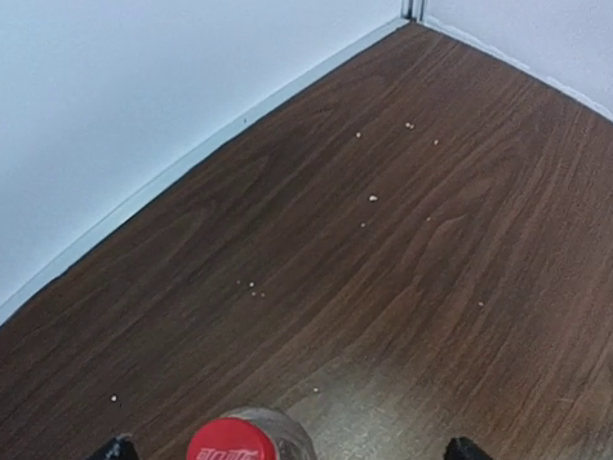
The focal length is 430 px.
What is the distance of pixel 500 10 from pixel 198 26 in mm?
439

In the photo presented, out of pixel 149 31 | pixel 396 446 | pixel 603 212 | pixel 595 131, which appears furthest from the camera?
pixel 595 131

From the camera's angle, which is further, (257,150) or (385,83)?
(385,83)

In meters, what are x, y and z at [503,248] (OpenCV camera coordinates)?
(0.176, 0.016, 0.360)

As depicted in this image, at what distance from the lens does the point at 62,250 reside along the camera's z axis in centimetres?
37.6

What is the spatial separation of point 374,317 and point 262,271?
0.323 ft

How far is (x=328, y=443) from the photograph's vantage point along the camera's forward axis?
27.4cm

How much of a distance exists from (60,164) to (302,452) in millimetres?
308

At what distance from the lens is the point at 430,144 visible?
0.44 metres

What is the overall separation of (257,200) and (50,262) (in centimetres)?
21.1

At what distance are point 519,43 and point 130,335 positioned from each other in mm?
623

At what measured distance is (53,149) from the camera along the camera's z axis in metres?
0.32

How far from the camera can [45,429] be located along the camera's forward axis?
0.28m

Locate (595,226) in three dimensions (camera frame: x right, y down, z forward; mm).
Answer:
(290, -5, 371)

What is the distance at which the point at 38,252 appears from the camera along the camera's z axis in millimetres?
356

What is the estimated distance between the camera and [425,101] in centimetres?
47.7

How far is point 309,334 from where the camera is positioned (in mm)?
323

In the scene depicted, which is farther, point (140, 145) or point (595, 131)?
point (595, 131)

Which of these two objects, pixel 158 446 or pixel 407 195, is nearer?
pixel 158 446

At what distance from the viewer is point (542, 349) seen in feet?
1.00

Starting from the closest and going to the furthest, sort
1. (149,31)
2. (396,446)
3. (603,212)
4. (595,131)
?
(396,446) → (149,31) → (603,212) → (595,131)

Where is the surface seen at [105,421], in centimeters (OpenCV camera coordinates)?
(-15.1, 14.5, 28.2)

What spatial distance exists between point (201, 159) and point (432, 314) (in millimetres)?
271
